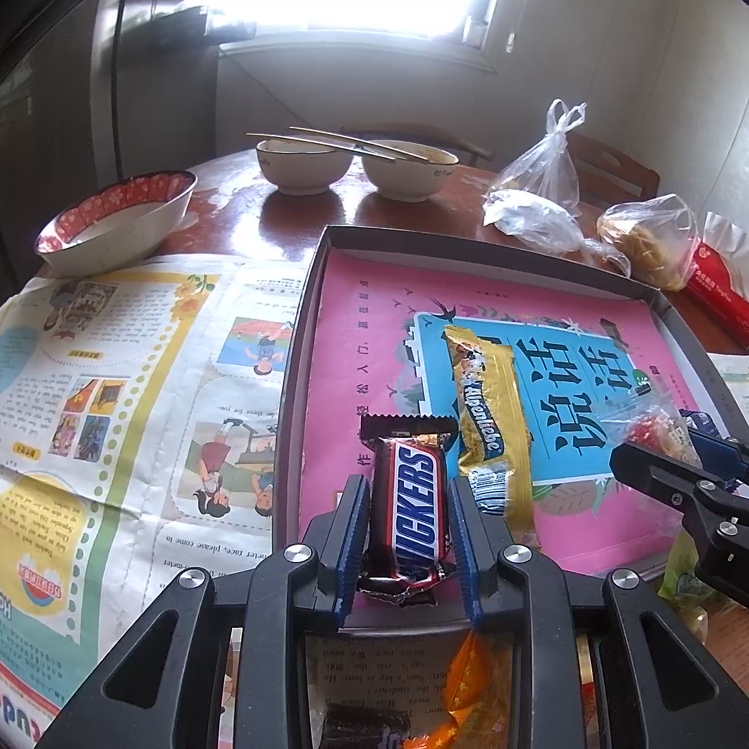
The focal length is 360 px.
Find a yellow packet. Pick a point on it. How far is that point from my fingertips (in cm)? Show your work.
Where the fingertips would meet: at (411, 487), depth ≈ 13.1 cm
Yellow packet: at (494, 458), depth ≈ 13.3 cm
Forward = object depth − fingertip depth = 13.3 − 13.1 = 0.2 cm
Right of the fingertips ≈ 3.2 cm
Down from the fingertips ≈ -1.0 cm
Straight-line distance = √(forward² + right² + down²) = √(0.2² + 3.2² + (-1.0)²) = 3.4 cm
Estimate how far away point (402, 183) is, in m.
0.339
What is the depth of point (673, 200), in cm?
33.7
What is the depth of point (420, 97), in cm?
86.6
